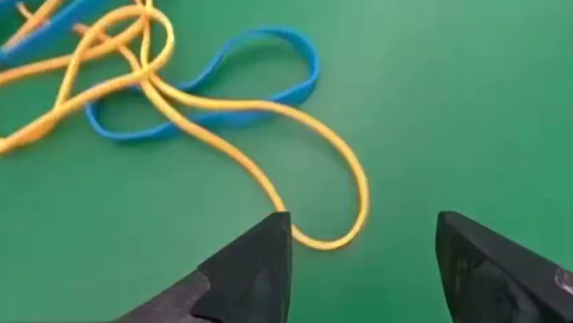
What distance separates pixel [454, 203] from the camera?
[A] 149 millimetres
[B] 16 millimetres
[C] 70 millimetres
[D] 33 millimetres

[A]

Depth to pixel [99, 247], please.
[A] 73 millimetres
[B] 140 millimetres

[B]

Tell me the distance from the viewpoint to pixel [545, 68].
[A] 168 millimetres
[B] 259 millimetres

[A]

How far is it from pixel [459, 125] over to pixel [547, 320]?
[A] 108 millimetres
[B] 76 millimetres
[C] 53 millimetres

[A]

